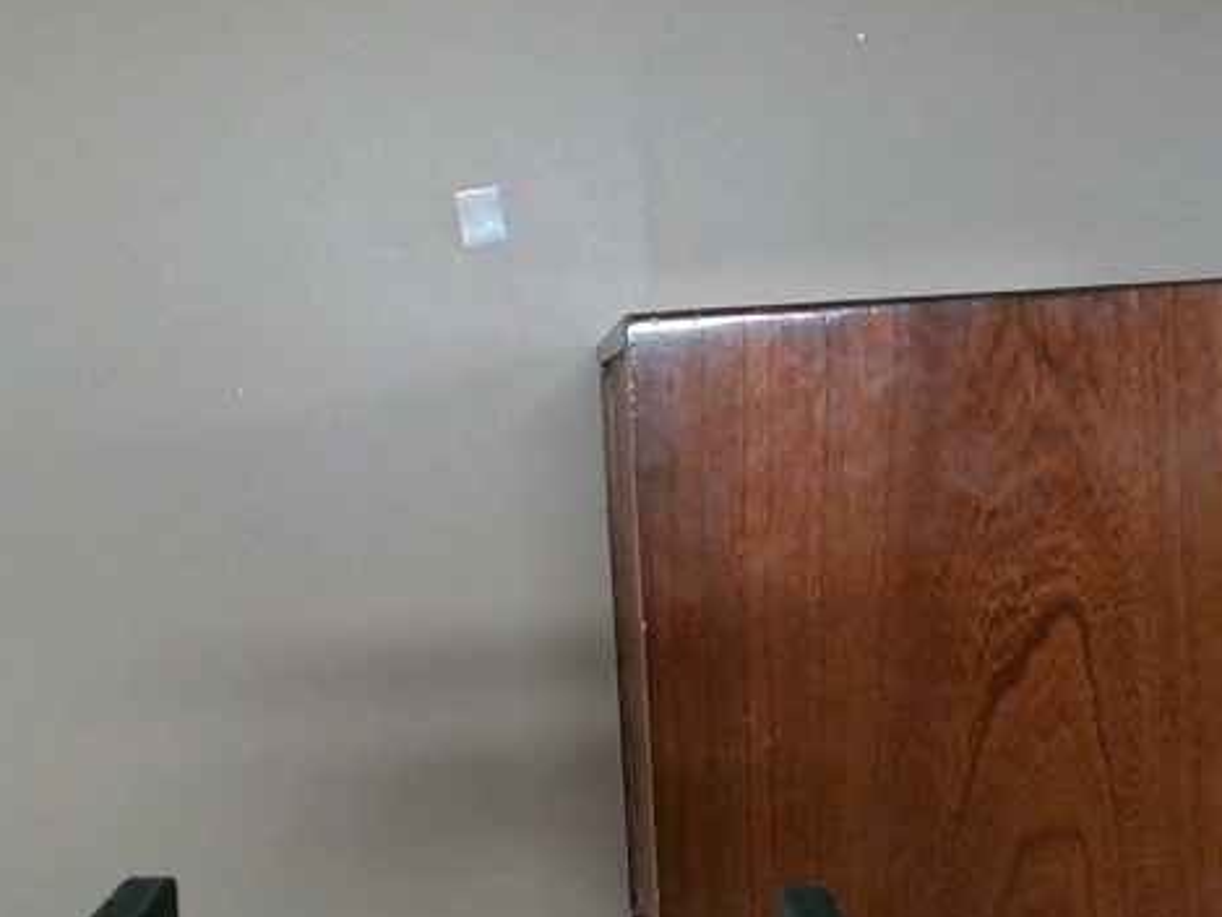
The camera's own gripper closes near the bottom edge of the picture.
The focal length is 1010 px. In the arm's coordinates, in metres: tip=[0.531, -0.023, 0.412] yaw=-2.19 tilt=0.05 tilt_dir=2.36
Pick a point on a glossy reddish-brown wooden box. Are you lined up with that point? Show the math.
Glossy reddish-brown wooden box: at (970, 558)
Where the gripper would land: (531, 528)
Error right in the image ≈ 0.167 m
Error up in the image ≈ 0.016 m, ignoring height (the point only appears below the landing spot because of the viewpoint)
Image right, in the arm's axes = (cos(yaw), sin(yaw)) = (cos(-2.19), sin(-2.19)) = (-0.580, -0.814)
Image up, in the arm's axes = (-sin(yaw), cos(yaw)) = (0.814, -0.580)
Move = error right × image right + error up × image up = 0.167 × (-0.580, -0.814) + 0.016 × (0.814, -0.580) = (-0.084, -0.145) m
Goal = tip + move = (0.531, -0.023) + (-0.084, -0.145) = (0.447, -0.168) m
Distance to move = √((-0.084)² + (-0.145)²) = 0.168 m
Lined up (within 0.02 m)? 0.168 ≥ 0.02, so no
